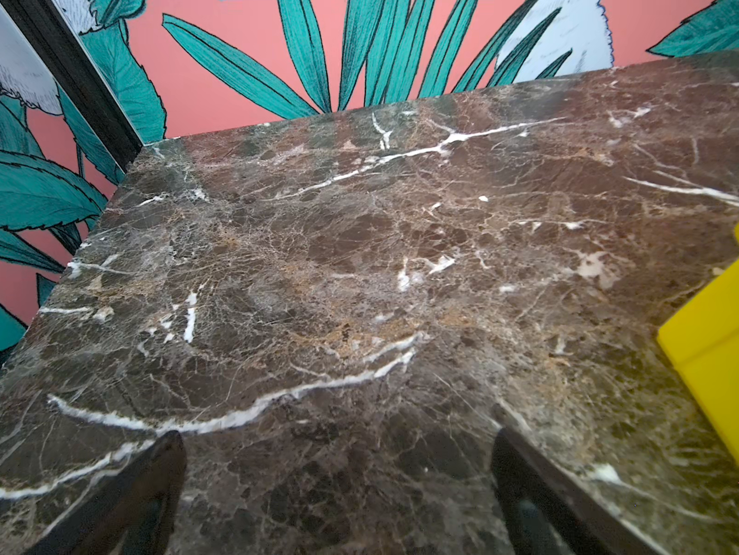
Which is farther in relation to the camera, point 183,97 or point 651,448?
point 183,97

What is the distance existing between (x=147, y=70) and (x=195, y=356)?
0.344 m

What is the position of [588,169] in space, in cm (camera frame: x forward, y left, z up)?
(26.6, -17.3, 8.1)

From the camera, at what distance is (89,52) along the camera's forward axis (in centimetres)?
31.3

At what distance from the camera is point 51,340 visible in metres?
0.201

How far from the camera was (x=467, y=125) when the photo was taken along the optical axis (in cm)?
31.7

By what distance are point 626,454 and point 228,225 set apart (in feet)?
0.929

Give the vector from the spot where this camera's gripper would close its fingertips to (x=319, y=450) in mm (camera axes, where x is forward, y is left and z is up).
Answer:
(62, 15, -32)

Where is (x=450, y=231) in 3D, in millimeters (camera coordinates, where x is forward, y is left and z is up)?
(237, -58, 32)

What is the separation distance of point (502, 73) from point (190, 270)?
1.333 feet

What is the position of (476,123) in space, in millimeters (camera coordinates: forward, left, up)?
(318, -104, 143)

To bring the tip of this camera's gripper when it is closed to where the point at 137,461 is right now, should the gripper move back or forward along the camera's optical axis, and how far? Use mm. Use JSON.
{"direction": "back", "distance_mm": 22}

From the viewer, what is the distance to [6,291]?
0.804 ft

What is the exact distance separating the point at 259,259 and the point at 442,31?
0.315 metres

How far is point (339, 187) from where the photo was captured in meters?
0.276

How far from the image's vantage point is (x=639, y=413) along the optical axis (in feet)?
0.533

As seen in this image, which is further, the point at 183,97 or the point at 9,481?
the point at 183,97

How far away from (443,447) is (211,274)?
189mm

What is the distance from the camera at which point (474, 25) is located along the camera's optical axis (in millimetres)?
349

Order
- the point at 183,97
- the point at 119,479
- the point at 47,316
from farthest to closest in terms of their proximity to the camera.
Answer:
the point at 183,97 > the point at 47,316 > the point at 119,479

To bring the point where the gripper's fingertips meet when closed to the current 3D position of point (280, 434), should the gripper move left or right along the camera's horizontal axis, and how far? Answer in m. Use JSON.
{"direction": "left", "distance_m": 0.037}

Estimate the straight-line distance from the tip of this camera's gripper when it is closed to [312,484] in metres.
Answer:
0.071

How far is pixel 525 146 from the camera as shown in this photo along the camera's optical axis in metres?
0.290

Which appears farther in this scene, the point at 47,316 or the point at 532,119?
the point at 532,119

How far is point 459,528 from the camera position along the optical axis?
0.138m

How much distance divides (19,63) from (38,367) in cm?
29.6

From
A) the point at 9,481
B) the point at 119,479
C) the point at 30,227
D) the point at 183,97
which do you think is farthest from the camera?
the point at 183,97
